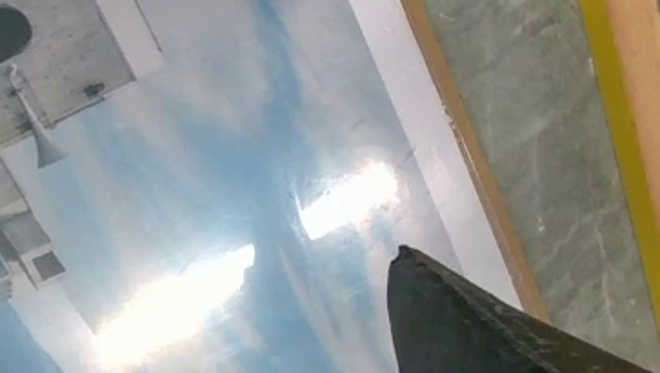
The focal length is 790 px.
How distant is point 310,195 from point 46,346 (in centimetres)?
11.4

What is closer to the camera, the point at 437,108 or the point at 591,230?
the point at 437,108

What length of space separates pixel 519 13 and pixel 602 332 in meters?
0.127

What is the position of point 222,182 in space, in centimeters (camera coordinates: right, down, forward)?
(-3.7, -0.1, 26.8)

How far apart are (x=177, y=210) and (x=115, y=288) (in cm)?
3.8

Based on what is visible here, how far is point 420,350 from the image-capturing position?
0.130 metres

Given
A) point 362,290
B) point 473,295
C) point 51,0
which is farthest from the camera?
point 362,290

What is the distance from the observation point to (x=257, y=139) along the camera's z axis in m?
0.264

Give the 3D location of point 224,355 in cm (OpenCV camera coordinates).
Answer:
(-4.0, 6.3, 29.3)

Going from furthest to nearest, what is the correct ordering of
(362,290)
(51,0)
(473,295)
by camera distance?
(362,290) > (51,0) > (473,295)

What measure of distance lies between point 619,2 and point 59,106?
182mm

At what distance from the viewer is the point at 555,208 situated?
291 mm

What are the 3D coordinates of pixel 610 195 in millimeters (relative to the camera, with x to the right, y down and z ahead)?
(96, 3, 292)

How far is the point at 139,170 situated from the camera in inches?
10.33

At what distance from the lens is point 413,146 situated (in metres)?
0.272

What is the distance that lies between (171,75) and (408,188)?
0.294ft

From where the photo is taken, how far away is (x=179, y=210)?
0.885 ft

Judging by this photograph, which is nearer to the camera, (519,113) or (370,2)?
(370,2)

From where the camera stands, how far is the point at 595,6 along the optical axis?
0.262 metres

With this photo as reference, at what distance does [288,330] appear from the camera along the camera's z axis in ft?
0.959

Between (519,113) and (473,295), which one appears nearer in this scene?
(473,295)

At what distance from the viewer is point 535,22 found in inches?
10.46

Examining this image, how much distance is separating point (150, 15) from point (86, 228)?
78 millimetres
